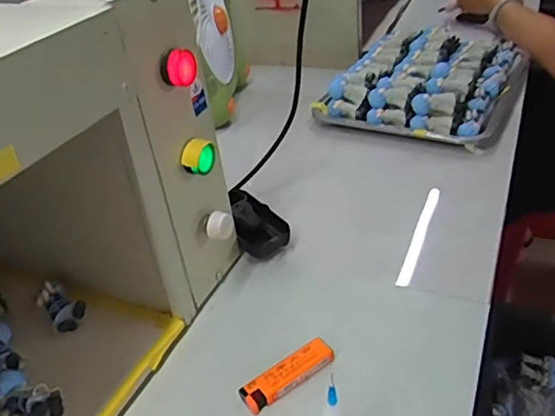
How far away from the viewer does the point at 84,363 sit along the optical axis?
457mm

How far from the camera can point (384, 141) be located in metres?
0.703

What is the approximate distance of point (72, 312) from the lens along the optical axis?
1.570 feet

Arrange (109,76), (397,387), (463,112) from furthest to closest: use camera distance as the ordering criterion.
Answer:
(463,112) → (397,387) → (109,76)

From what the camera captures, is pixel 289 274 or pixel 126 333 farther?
pixel 289 274

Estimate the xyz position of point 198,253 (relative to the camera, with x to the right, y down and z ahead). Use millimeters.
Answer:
(-71, 41, 487)

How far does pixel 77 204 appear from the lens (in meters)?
0.445

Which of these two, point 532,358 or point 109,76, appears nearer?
point 109,76

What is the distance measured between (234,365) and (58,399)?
0.135m

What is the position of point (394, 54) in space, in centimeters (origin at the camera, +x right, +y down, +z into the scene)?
(17.9, -23.4, 81.1)

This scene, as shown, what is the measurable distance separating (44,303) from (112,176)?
15.5cm

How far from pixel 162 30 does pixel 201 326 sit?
0.834 ft

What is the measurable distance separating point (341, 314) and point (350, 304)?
15 mm

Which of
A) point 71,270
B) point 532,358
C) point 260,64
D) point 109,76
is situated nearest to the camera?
point 109,76

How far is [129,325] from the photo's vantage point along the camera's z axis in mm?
482

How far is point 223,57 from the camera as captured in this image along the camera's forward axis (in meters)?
0.805

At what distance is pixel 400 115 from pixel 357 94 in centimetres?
7.2

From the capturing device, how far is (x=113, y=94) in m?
0.362

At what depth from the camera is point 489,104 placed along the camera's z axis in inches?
27.94

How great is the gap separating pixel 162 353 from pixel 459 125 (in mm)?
461

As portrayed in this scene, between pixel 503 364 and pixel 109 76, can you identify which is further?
pixel 503 364

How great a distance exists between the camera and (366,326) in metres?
0.471

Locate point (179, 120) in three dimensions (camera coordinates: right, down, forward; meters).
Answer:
(-0.078, -0.070, 0.433)
